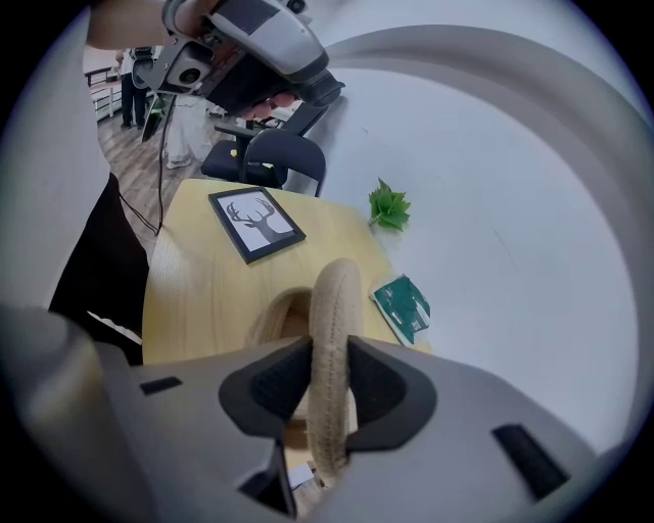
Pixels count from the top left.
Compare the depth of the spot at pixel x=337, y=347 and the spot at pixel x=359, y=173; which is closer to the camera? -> Weighing the spot at pixel x=337, y=347 against the spot at pixel x=359, y=173 for camera distance, the nearer is the spot at pixel x=337, y=347.
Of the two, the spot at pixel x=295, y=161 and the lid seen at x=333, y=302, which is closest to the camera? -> The spot at pixel x=295, y=161 and the lid seen at x=333, y=302 differ in depth, and the closer of them is the lid seen at x=333, y=302.
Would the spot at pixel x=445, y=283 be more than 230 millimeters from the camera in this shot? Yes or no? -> yes
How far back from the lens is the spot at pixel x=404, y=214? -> The camera's distance to the spot at pixel x=404, y=214 comes out to 474 millimeters.
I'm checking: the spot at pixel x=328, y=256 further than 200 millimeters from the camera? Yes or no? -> yes
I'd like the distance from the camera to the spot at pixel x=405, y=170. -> The range from the camera to the spot at pixel x=405, y=170 is 467 millimeters.
